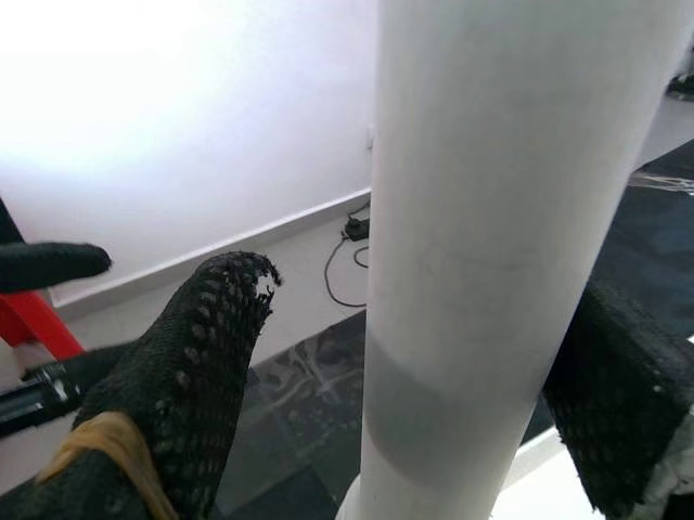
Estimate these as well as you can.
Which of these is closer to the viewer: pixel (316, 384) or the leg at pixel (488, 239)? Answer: The leg at pixel (488, 239)
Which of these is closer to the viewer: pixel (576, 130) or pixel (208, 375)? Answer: Pixel (576, 130)
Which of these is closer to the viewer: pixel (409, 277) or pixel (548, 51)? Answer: Pixel (548, 51)
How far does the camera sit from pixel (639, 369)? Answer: ~2.3 inches
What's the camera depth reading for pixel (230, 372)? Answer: ~2.8 inches
